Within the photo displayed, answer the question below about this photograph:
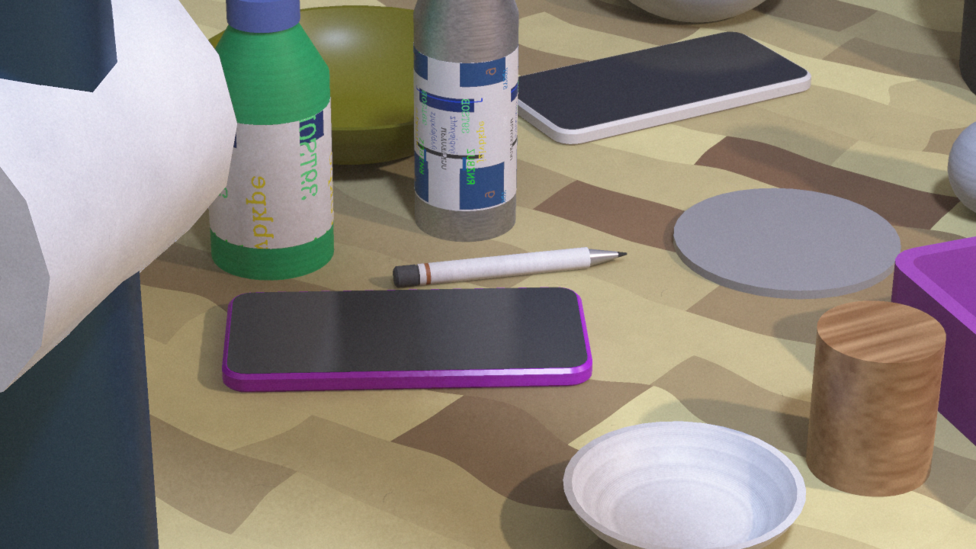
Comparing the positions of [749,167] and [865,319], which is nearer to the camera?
[865,319]

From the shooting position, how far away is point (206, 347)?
927 millimetres

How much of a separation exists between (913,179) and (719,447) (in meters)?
0.277

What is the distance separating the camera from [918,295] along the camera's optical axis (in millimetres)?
887

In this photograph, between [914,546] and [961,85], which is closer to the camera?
[914,546]

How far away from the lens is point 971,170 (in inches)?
39.85

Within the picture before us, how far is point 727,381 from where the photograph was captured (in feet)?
2.972

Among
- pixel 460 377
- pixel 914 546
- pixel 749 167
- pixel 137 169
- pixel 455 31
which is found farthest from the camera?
pixel 749 167

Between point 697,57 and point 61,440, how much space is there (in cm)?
61.7

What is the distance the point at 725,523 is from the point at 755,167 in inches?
11.93

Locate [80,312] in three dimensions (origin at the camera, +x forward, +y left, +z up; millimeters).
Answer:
(586, 103, -9)

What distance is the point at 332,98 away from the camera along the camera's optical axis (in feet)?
3.725

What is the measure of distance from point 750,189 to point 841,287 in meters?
0.097

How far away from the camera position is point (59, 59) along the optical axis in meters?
0.575

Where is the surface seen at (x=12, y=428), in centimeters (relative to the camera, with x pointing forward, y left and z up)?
(61.2, 12.5, -4.1)

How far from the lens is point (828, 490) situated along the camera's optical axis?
0.838 m

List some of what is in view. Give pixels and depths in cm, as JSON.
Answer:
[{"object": "bottle", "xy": [274, 147], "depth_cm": 94.9}]

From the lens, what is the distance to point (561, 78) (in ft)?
3.768
